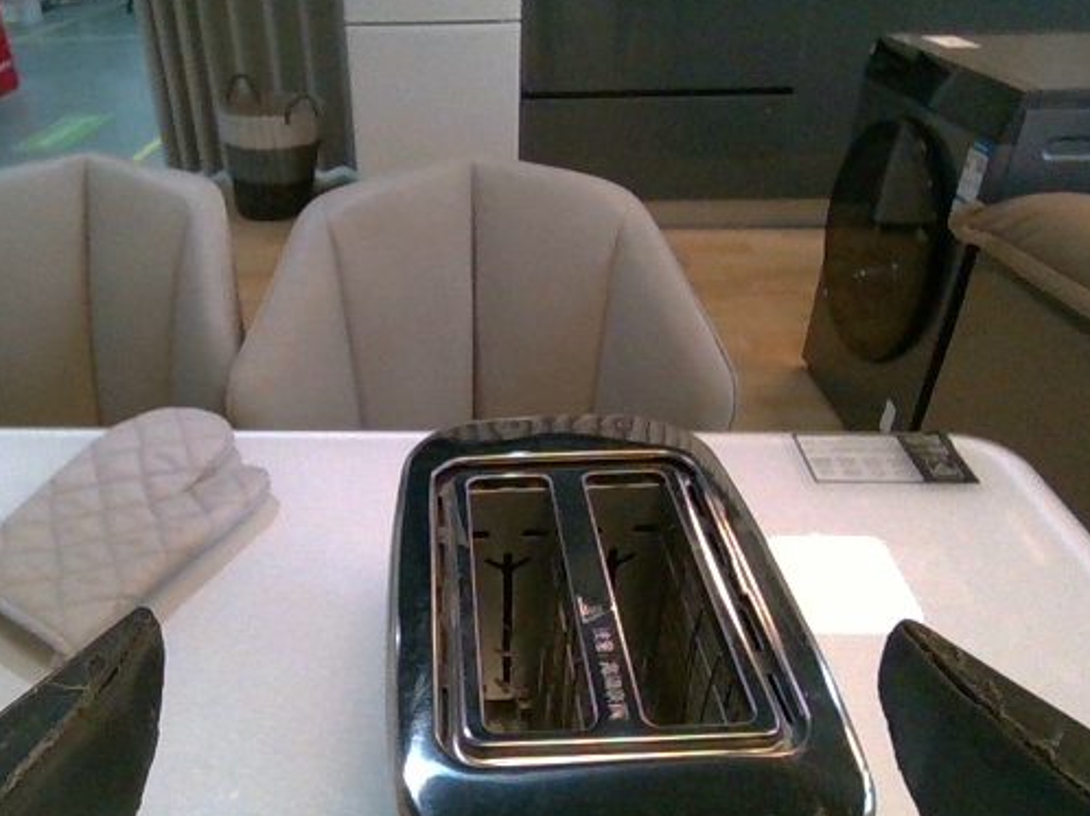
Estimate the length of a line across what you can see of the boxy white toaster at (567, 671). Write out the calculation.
Physical size: about 15.3 cm
Endpoints: (392, 671), (830, 671)
Apparent size = 830 - 392 = 438 px
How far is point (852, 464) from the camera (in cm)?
73.4
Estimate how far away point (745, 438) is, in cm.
78.0
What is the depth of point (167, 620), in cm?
59.2
